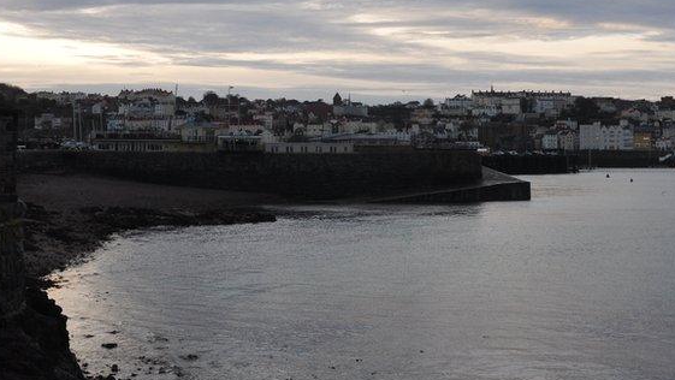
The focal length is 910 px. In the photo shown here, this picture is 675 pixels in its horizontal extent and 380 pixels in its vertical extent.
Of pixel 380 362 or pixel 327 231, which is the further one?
pixel 327 231

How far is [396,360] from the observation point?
20.5m

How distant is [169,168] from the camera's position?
250 feet

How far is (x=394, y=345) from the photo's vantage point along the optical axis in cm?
2196

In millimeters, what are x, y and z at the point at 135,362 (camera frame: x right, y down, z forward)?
(-4342, 3705, 19622)

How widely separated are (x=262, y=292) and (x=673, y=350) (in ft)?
41.5

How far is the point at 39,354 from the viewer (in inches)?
600

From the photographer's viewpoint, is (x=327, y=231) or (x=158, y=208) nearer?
(x=327, y=231)

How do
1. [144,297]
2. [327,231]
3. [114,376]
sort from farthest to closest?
1. [327,231]
2. [144,297]
3. [114,376]

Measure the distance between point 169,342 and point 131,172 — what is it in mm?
56284

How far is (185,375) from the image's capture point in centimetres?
1865

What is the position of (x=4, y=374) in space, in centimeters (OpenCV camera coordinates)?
(-494, 274, 1357)

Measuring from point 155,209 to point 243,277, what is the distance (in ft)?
87.6

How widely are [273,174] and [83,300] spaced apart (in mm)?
49457

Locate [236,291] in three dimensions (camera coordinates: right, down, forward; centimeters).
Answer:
(-323, 325, 2912)

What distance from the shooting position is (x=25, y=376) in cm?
1362

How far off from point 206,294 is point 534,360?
11.8 meters

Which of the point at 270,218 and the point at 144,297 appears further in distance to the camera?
the point at 270,218

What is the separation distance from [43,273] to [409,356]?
52.7 feet

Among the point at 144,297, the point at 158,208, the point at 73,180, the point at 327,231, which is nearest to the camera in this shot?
the point at 144,297

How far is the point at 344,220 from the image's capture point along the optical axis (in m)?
56.9

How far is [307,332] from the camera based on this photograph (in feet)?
75.7

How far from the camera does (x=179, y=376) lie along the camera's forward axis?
1854 centimetres
